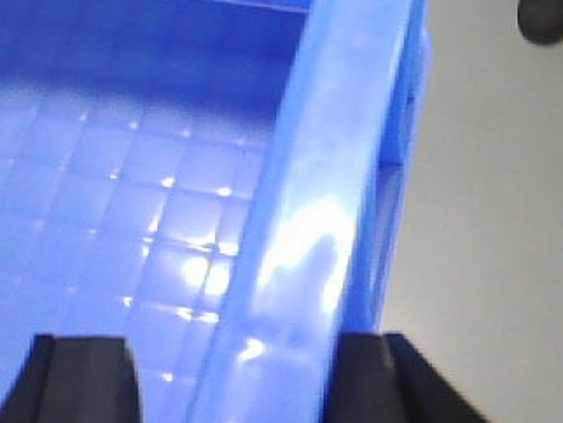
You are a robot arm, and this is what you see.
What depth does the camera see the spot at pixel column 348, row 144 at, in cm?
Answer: Roughly 14.9 cm.
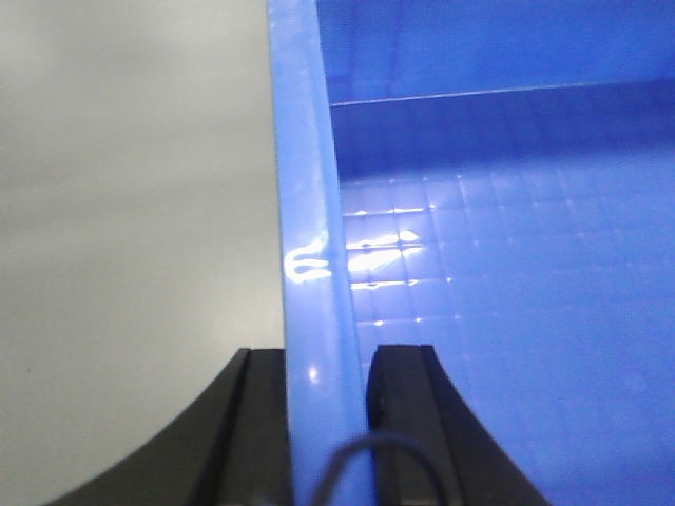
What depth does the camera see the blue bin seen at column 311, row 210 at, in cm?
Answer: Roughly 13.9 cm.
